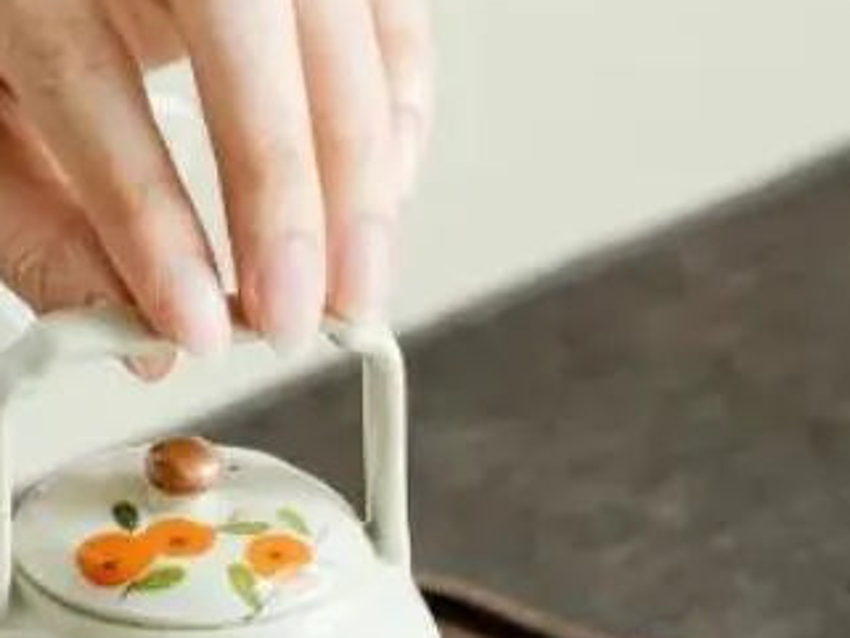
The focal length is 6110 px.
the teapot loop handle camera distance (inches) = 44.5
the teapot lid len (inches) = 2.6
